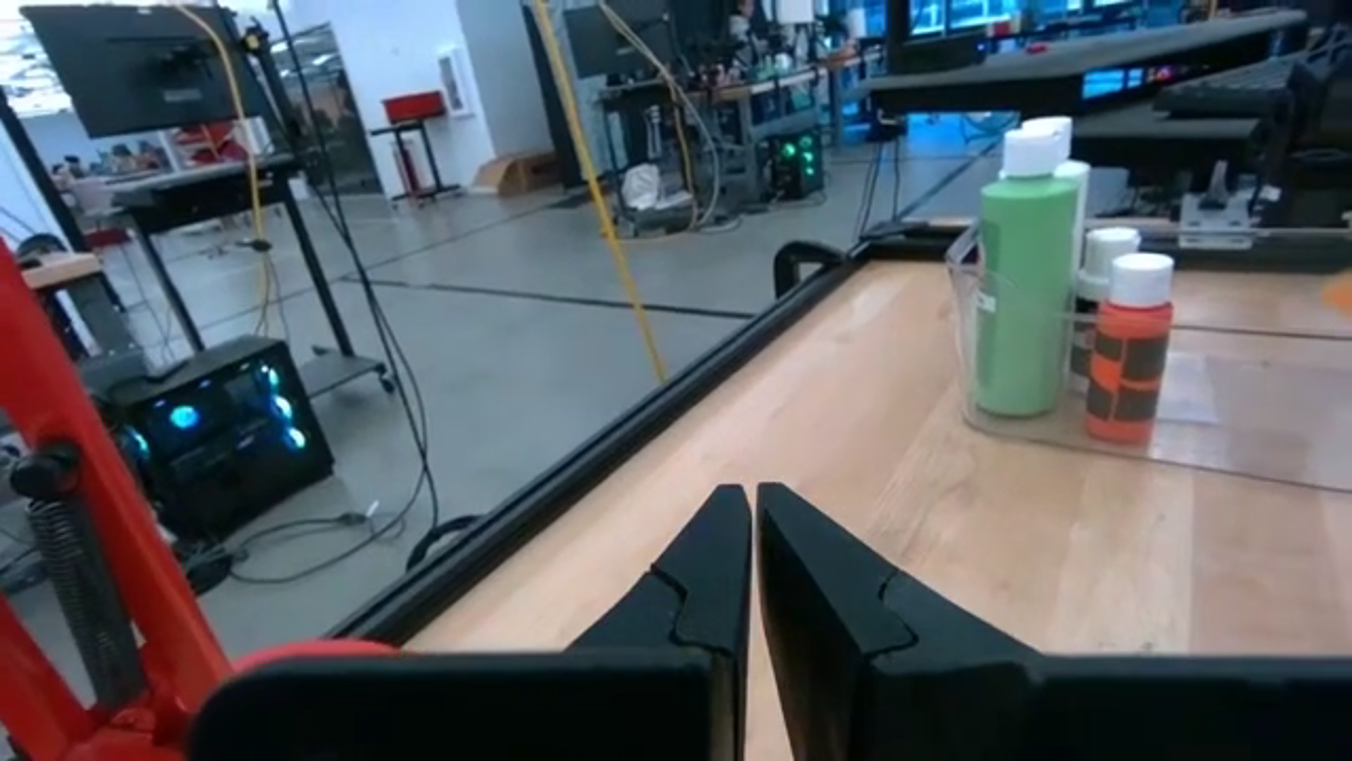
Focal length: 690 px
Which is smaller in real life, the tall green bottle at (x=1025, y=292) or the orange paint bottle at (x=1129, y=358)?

the orange paint bottle

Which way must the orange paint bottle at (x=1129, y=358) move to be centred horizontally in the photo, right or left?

left

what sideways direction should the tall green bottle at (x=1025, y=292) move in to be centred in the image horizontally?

left

